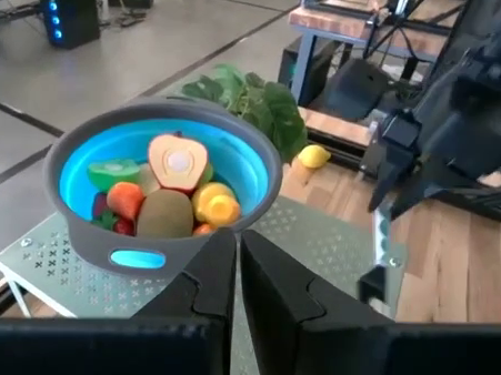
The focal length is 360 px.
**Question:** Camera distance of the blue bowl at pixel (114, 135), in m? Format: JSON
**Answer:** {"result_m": 0.363}

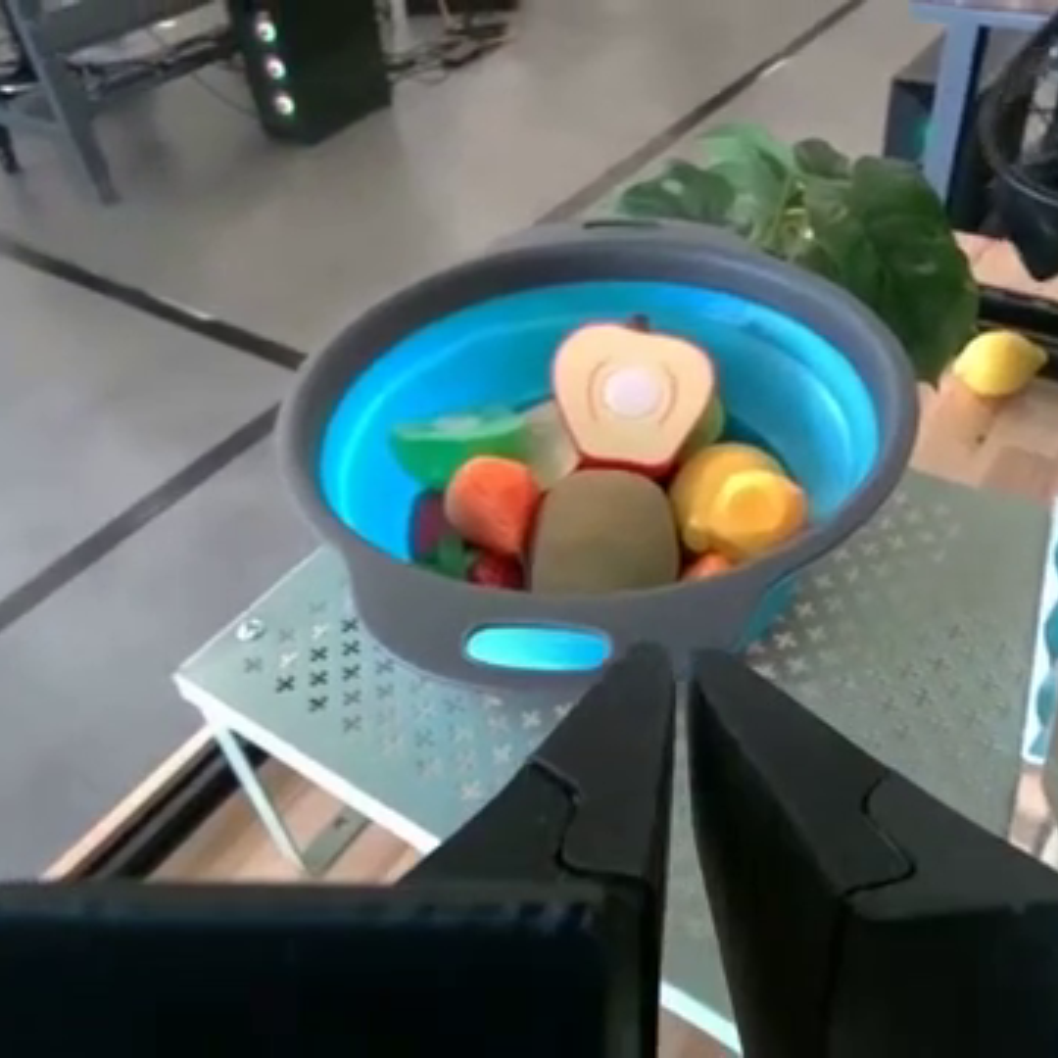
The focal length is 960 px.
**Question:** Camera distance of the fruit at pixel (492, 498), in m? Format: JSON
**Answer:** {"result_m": 0.305}

